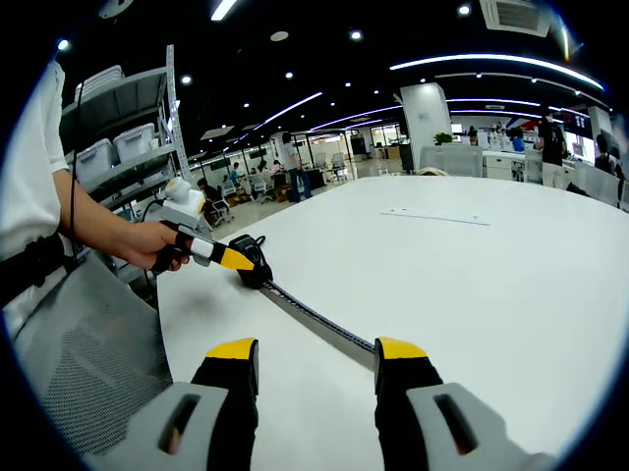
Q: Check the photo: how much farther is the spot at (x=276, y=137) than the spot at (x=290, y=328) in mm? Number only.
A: 4899
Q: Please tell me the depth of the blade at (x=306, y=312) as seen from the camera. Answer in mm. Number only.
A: 254
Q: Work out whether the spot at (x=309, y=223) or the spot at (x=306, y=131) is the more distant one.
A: spot at (x=306, y=131)
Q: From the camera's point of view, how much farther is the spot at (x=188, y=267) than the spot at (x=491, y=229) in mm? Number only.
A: 193
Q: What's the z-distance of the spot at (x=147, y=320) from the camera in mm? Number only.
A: 284
